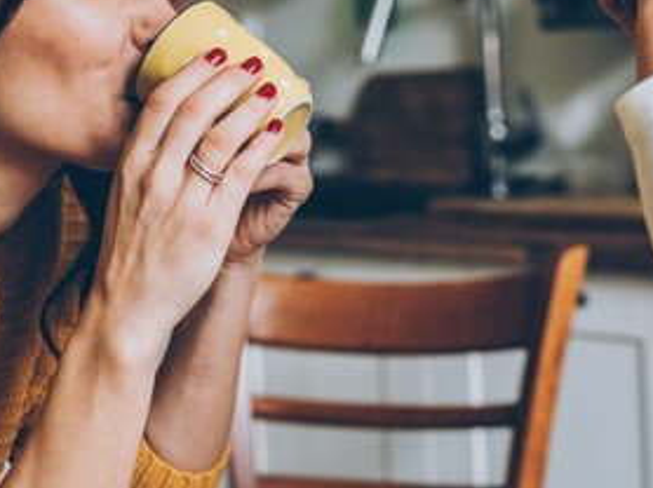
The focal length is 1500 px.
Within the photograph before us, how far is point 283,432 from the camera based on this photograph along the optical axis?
2.44 metres

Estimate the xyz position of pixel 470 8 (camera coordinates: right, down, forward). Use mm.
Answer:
(269, -442, 2776)

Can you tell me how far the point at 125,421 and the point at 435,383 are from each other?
137 cm

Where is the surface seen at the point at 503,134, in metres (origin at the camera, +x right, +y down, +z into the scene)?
(0.31, -0.19, 2.57)

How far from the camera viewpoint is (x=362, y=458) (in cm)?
226

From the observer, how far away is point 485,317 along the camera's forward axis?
57.0 inches

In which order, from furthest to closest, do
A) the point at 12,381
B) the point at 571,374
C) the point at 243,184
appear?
the point at 571,374 > the point at 12,381 > the point at 243,184

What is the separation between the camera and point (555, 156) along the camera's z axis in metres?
2.63

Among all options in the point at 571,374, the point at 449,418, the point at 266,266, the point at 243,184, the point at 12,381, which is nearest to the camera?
the point at 243,184

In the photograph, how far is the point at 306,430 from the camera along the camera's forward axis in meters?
2.37

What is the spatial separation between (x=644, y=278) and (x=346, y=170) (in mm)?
1096

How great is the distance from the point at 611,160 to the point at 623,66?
17 cm

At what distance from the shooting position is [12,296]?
113cm

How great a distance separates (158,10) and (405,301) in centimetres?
56

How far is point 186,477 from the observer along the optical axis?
1.07m

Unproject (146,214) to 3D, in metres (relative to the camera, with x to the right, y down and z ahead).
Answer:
(-0.11, -0.02, 0.90)

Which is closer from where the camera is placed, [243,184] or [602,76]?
[243,184]

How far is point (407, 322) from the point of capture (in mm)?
1491

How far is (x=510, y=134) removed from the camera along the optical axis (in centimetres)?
260

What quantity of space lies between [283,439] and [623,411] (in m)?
0.67

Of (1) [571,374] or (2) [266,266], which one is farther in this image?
(2) [266,266]

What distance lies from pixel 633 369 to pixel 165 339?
116 centimetres
